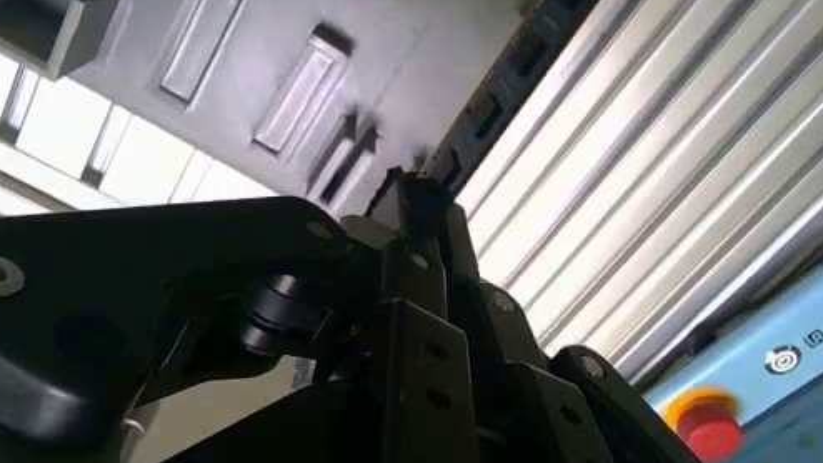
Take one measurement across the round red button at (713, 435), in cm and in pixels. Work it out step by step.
Real size ≈ 3.1 cm
Opposite edges: (691, 405), (730, 457)
Size in pixels = √((730 - 691)² + (457 - 405)²) = 65 px
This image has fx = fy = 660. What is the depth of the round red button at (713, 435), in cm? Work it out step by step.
Distance from the camera = focal length × real size / size in pixels = 660 × 3.1 / 65 = 31.5 cm
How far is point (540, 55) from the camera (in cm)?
15.1
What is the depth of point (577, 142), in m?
0.297
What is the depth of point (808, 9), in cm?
26.8
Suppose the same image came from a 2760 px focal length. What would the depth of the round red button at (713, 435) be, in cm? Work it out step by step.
Distance from the camera = focal length × real size / size in pixels = 2760 × 3.1 / 65 = 131.6 cm
